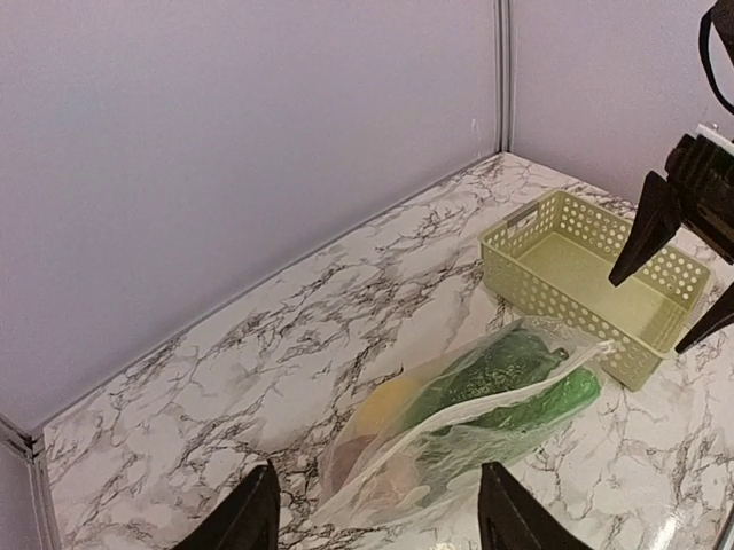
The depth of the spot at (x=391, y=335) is 0.504 meters.
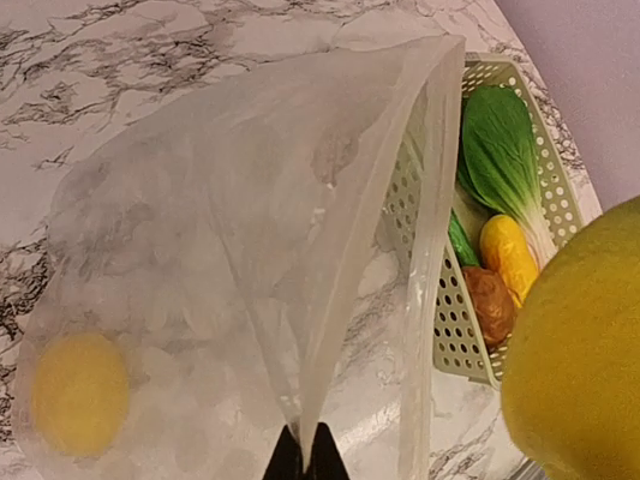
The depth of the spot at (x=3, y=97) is 0.262 meters.
